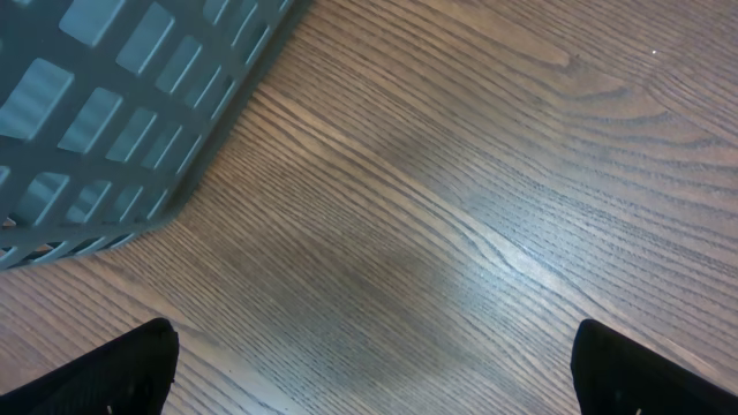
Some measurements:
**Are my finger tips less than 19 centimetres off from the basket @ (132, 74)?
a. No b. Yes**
b.

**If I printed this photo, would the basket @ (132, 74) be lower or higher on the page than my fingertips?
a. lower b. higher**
b.

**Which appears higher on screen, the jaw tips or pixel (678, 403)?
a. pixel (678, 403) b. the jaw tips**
b.

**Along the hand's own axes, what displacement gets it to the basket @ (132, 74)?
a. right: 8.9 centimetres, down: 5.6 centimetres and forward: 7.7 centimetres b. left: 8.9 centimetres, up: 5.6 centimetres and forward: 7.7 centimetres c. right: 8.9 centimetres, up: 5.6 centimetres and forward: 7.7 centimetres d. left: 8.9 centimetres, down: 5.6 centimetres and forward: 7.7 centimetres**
b.

